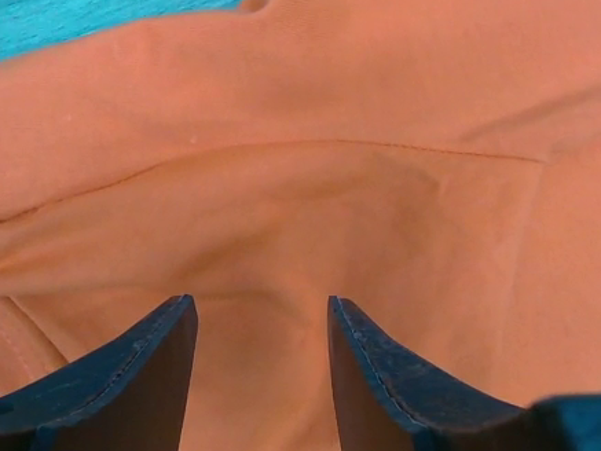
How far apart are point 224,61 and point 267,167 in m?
0.036

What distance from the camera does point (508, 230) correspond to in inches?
7.29

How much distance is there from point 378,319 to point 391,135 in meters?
0.063

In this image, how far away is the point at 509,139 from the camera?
7.47 inches

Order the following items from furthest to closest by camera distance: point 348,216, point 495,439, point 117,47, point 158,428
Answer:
point 348,216
point 117,47
point 158,428
point 495,439

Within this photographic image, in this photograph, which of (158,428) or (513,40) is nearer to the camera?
(158,428)

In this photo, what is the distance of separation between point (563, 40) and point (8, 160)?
18.5cm

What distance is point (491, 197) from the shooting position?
0.186m

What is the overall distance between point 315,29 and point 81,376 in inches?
5.25

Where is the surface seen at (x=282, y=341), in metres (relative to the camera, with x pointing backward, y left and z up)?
(-0.190, 0.006, -0.041)

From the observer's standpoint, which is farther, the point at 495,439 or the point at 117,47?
the point at 117,47

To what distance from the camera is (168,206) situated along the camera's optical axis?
6.52 inches

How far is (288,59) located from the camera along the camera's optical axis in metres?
0.177

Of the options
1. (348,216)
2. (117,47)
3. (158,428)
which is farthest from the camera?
(348,216)

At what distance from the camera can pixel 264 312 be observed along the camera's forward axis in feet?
0.615

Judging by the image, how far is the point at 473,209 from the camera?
184 mm

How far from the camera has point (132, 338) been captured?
10.8 centimetres

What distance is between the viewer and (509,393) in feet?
0.668

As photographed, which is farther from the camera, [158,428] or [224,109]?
[224,109]

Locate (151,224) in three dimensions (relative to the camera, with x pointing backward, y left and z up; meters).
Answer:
(-0.165, 0.046, 0.000)

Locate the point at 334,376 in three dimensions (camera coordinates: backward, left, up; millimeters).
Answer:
(-132, -8, -37)

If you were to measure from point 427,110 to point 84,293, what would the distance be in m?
0.131

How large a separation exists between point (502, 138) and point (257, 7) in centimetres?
9.4
